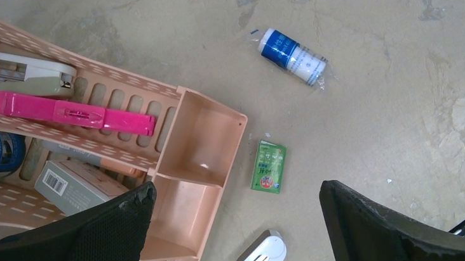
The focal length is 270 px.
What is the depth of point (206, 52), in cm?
34.3
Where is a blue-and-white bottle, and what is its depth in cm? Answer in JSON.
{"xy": [293, 55], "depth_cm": 31.6}
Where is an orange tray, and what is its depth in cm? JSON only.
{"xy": [206, 122], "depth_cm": 33.4}
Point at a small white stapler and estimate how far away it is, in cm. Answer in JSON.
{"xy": [262, 260], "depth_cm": 30.9}
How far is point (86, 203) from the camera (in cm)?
25.5
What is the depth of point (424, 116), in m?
0.351
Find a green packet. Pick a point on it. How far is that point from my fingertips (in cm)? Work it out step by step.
Where the fingertips would meet: at (243, 186), depth ~ 14.8 cm
Green packet: at (268, 167), depth ~ 32.0 cm
Ahead = object depth - fingertip depth = 32.0 - 14.8 = 17.2 cm
Right of the fingertips ~ 2.0 cm
Down from the fingertips ~ 0.6 cm
Total distance = sqrt(ahead**2 + right**2 + down**2) = sqrt(17.2**2 + 2.0**2 + 0.6**2) = 17.3 cm
